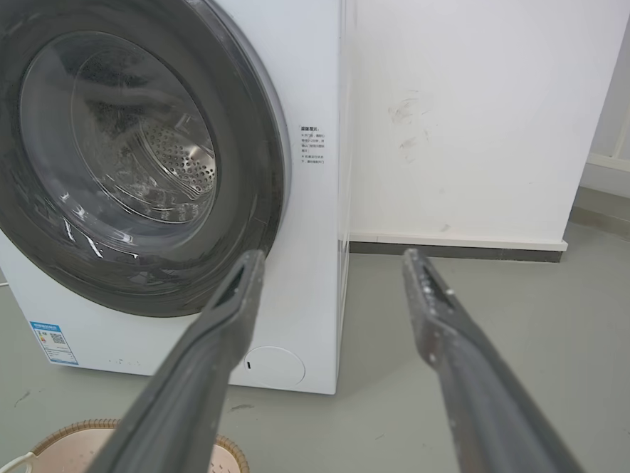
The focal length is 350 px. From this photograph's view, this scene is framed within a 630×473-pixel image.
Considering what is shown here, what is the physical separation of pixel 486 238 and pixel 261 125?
3.208 feet

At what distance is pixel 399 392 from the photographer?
707 millimetres

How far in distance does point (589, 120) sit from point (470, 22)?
427 mm

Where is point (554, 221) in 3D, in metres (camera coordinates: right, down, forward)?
(0.754, -0.049, 1.076)

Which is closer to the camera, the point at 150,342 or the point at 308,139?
the point at 308,139

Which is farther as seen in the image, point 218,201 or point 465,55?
point 465,55

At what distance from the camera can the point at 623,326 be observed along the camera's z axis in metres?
0.847

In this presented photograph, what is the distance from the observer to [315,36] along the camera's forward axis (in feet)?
1.318

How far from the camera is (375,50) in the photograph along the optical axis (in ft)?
3.122

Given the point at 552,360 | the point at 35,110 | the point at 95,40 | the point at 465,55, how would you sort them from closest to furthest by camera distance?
1. the point at 95,40
2. the point at 35,110
3. the point at 552,360
4. the point at 465,55

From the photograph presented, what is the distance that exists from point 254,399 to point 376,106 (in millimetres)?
825

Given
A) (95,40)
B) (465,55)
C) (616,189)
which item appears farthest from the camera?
(616,189)

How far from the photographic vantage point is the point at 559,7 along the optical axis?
826 millimetres

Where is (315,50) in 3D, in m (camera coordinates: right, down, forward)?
(0.000, -0.216, 0.408)

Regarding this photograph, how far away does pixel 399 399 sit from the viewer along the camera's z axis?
0.691 metres

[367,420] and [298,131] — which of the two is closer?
[298,131]

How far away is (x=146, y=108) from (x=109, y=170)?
0.461 feet

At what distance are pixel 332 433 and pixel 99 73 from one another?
681 millimetres

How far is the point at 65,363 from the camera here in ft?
2.515

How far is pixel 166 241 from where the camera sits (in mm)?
556

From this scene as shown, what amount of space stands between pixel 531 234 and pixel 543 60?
516 mm

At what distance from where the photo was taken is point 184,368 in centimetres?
8.2

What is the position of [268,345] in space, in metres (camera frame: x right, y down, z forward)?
(-0.083, 0.195, 0.637)
